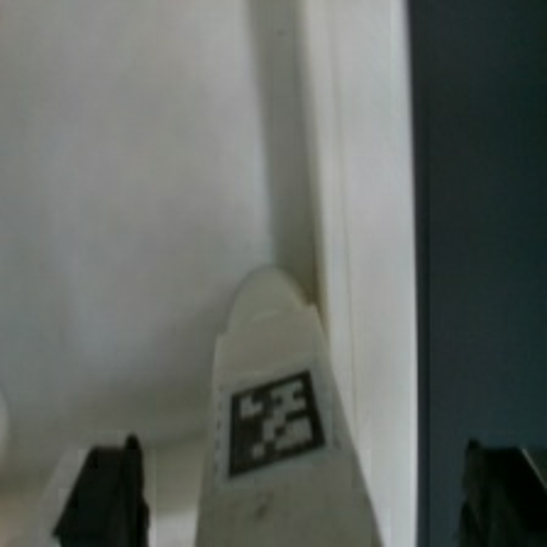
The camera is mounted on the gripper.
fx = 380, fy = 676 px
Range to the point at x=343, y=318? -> approx. 117 mm
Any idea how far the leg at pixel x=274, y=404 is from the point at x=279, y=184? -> approx. 57 mm
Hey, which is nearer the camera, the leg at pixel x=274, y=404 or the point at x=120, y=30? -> the leg at pixel x=274, y=404
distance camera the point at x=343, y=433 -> approx. 80 mm
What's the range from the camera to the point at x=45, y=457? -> approx. 142 mm
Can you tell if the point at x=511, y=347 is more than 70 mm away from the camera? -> yes
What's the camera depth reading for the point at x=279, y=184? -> approx. 134 mm
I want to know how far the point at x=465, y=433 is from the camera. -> approx. 162 mm
